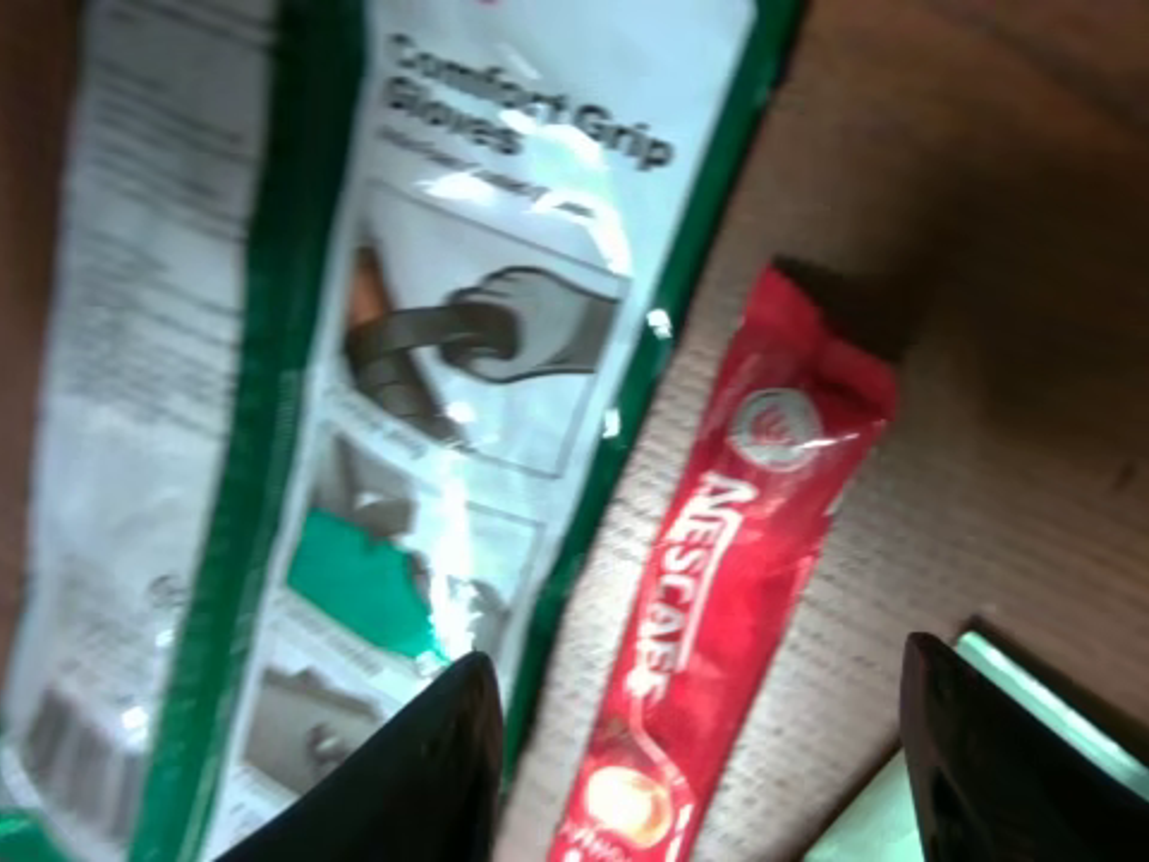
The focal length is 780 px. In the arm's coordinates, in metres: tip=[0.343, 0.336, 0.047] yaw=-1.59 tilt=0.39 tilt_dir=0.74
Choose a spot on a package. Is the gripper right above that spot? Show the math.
Package: at (393, 199)
Going straight down, the gripper lands at: (751, 588)
Offset right in the image: about -0.063 m
Offset up in the image: about 0.068 m
Image right, in the arm's axes = (cos(yaw), sin(yaw)) = (cos(-1.59), sin(-1.59)) = (-0.019, -1.000)
Image up, in the arm's axes = (-sin(yaw), cos(yaw)) = (1.000, -0.019)
Move = offset right * image right + offset up * image up = -0.063 * (-0.019, -1.000) + 0.068 * (1.000, -0.019) = (0.069, 0.062) m
New position = tip + move = (0.343, 0.336) + (0.069, 0.062) = (0.412, 0.398) m
Distance to move = sqrt(0.069^2 + 0.062^2) = 0.093 m
Lined up (within 0.02 m)? 0.093 >= 0.02, so no
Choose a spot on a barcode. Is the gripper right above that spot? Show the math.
Barcode: at (84, 769)
Going straight down, the gripper lands at: (751, 588)
Offset right in the image: about -0.168 m
Offset up in the image: about -0.066 m
Image right, in the arm's axes = (cos(yaw), sin(yaw)) = (cos(-1.59), sin(-1.59)) = (-0.019, -1.000)
Image up, in the arm's axes = (-sin(yaw), cos(yaw)) = (1.000, -0.019)
Move = offset right * image right + offset up * image up = -0.168 * (-0.019, -1.000) + (-0.066) * (1.000, -0.019) = (-0.063, 0.169) m
New position = tip + move = (0.343, 0.336) + (-0.063, 0.169) = (0.280, 0.505) m
Distance to move = sqrt((-0.063)^2 + 0.169^2) = 0.180 m
Lined up (within 0.02 m)? 0.180 >= 0.02, so no
